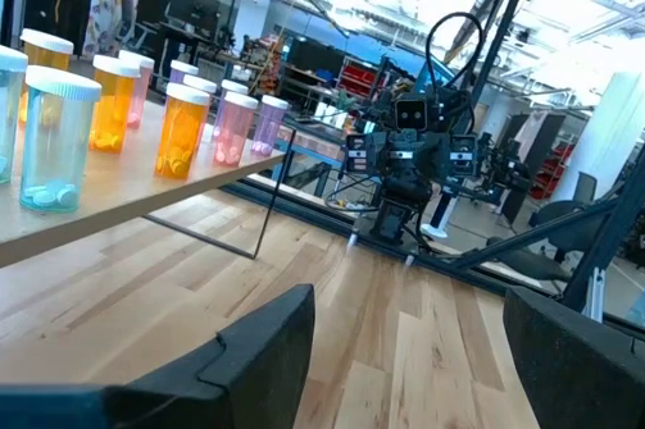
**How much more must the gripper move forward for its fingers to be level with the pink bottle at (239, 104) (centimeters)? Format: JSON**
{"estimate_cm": 27.9}

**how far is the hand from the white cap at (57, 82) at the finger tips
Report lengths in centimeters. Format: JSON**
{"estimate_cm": 18.6}

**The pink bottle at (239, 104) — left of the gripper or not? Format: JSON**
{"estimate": true}

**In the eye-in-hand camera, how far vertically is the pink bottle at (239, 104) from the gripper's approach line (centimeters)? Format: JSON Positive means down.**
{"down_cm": -3.9}

